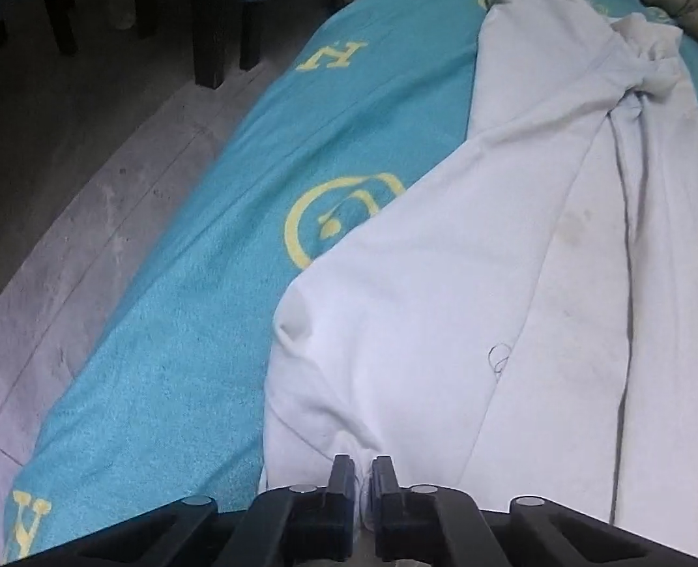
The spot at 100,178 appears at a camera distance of 0.750m.
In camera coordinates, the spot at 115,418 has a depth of 0.176m.
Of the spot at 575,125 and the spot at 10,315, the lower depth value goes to the spot at 575,125.
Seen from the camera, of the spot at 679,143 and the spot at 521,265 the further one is the spot at 679,143.
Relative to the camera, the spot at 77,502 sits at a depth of 0.154m.
